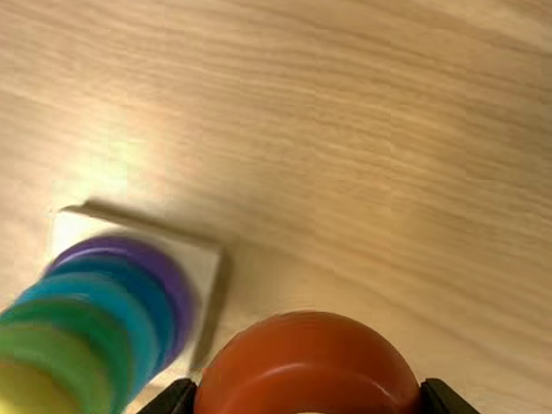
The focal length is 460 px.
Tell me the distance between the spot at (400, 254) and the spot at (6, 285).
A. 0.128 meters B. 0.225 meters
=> B
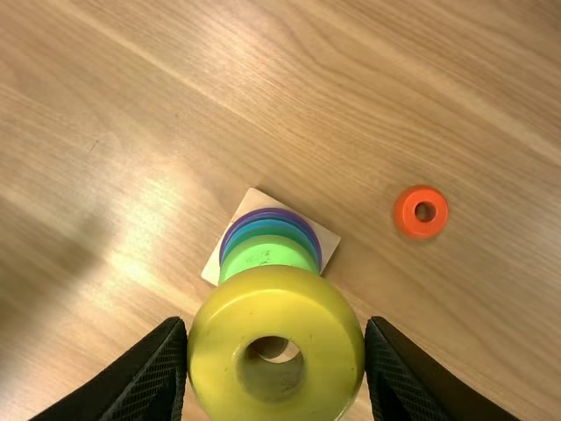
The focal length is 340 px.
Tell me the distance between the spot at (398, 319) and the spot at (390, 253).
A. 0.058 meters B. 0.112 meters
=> A
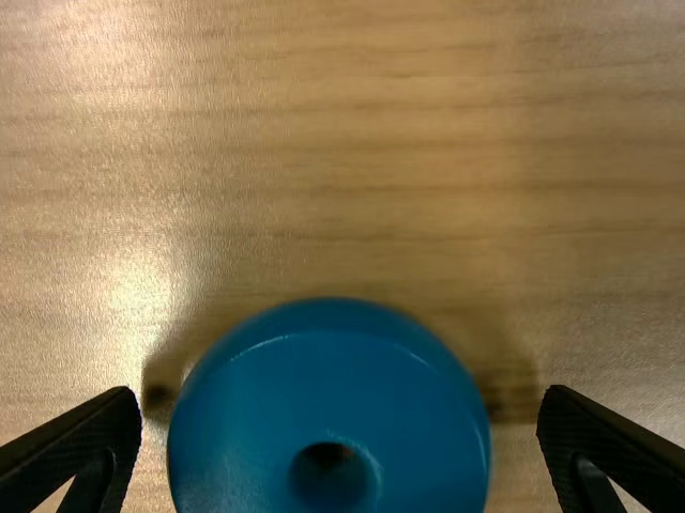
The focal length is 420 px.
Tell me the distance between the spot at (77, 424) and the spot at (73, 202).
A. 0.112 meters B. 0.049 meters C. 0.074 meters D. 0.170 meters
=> B
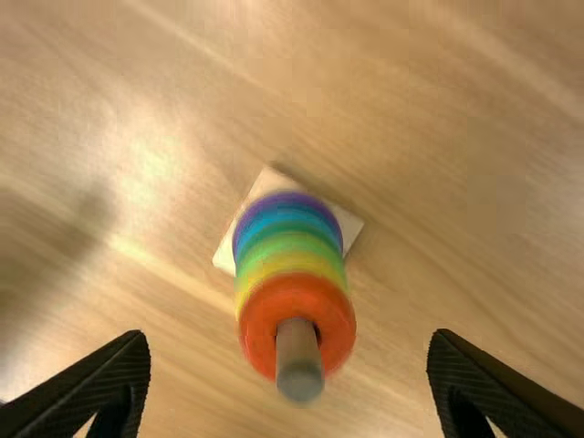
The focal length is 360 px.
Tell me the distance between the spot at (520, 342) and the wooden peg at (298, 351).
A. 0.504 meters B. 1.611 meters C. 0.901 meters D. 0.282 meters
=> D
